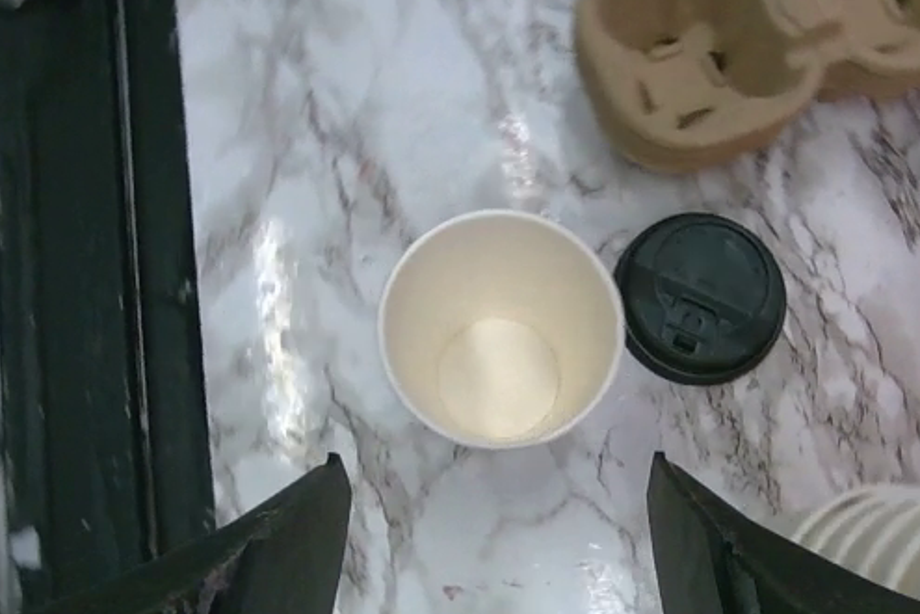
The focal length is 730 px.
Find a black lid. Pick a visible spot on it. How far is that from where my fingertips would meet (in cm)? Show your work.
Where the fingertips would meet: pixel (495, 485), depth ≈ 14.9 cm
Black lid: pixel (699, 281), depth ≈ 36.8 cm
Forward = object depth - fingertip depth = 36.8 - 14.9 = 21.9 cm
Right of the fingertips ≈ 9.4 cm
Down from the fingertips ≈ -7.4 cm
Total distance = √(forward² + right² + down²) = √(21.9² + 9.4² + (-7.4)²) = 25.0 cm
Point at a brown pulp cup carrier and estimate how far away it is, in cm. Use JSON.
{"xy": [709, 40], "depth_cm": 37.9}
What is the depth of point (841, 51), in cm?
34.2
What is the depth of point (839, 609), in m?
0.077
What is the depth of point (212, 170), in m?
0.382
